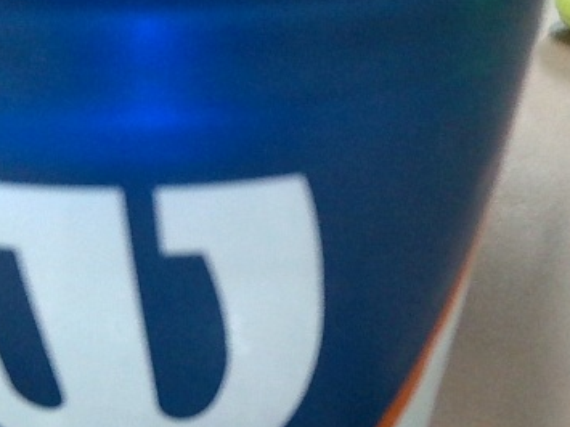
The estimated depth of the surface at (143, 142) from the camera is 6.7 cm.
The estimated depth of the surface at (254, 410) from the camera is 7.8 cm.
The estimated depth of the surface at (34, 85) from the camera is 6.3 cm.
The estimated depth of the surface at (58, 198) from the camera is 6.5 cm.
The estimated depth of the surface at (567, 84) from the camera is 46.0 cm.
